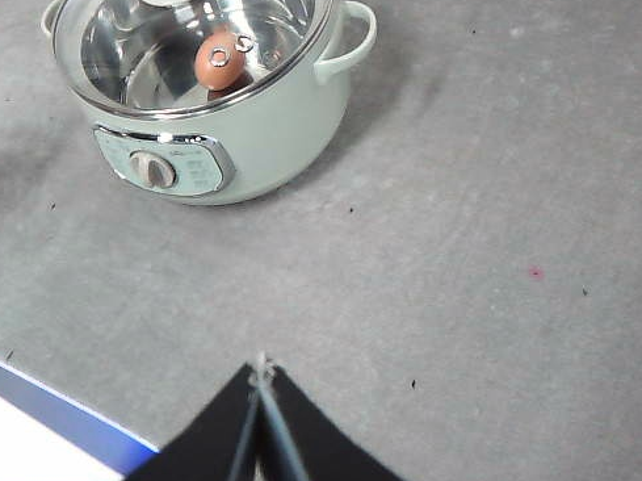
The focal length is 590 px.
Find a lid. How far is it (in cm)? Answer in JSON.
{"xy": [172, 28], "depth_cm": 55.6}
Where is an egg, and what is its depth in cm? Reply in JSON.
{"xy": [219, 63], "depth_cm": 52.3}
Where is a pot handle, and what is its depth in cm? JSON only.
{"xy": [327, 67], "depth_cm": 45.2}
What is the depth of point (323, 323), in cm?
47.9
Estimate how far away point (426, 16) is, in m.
0.615
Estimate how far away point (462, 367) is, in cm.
44.1
